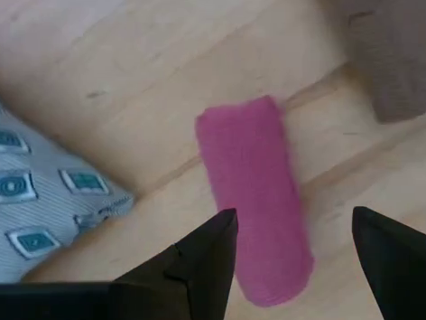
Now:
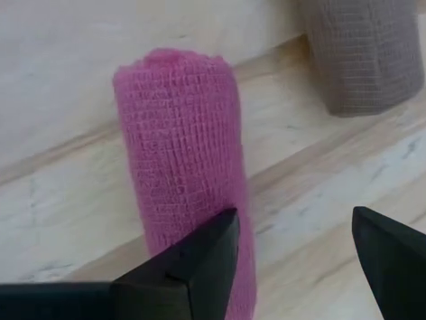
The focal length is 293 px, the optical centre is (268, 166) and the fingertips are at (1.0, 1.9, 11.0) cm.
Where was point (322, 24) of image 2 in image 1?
[357, 53]
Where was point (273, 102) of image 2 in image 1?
[335, 115]
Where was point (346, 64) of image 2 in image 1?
[378, 82]
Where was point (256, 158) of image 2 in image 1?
[322, 160]
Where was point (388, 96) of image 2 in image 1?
[419, 102]
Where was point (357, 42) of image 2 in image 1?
[383, 64]
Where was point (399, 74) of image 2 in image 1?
out of view
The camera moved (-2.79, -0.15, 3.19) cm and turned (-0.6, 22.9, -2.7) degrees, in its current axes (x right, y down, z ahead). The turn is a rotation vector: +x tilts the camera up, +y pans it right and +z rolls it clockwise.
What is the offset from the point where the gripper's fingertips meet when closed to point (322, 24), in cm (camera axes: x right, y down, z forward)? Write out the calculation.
Same point in image 1: (357, 53)
Lens distortion: small
With the camera's turn undone = (357, 53) rotated by (0.6, -22.9, 2.7) degrees = (242, 56)
Shift in x = 242 - 322 = -80 px
Pixels from centre = 242 - 268 = -26 px
Depth = (focal length * move right - pixels from centre * move ahead) / shift = (293 * (-2.79) - (-26) * 3.19) / (-80) = (-817.47 - (-82.94)) / (-80) = -734.53 / (-80) = 9.2 cm
Right of the camera = (x - centre x) * depth / focal length = (322 - 268) * 9.2 / 293 = 1.7 cm
Down from the camera = (y - centre y) * depth / focal length = (24 - 166) * 9.2 / 293 = -4.5 cm
Offset = (right, down, depth) - fingertips = (1.7, -4.5, 9.2) - (1.0, 1.9, 11.0) = (0.7, -6.4, -1.8) cm
If I closed now, would that point be between the fingertips? no
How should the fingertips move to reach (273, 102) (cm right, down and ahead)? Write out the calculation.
Same point in image 1: (335, 115)
Lens distortion: small
With the camera's turn undone = (335, 115) rotated by (0.6, -22.9, 2.7) degrees = (219, 113)
Shift in x = 219 - 273 = -54 px
Pixels from centre = 219 - 268 = -49 px
Depth = (focal length * move right - pixels from centre * move ahead) / shift = (293 * (-2.79) - (-49) * 3.19) / (-54) = (-817.47 - (-156.31)) / (-54) = -661.16 / (-54) = 12.2 cm
Right of the camera = (x - centre x) * depth / focal length = (273 - 268) * 12.2 / 293 = 0.2 cm
Down from the camera = (y - centre y) * depth / focal length = (102 - 166) * 12.2 / 293 = -2.7 cm
Offset = (right, down, depth) - fingertips = (0.2, -2.7, 12.2) - (1.0, 1.9, 11.0) = (-0.8, -4.6, 1.2) cm
If I closed now, would that point be between the fingertips? no
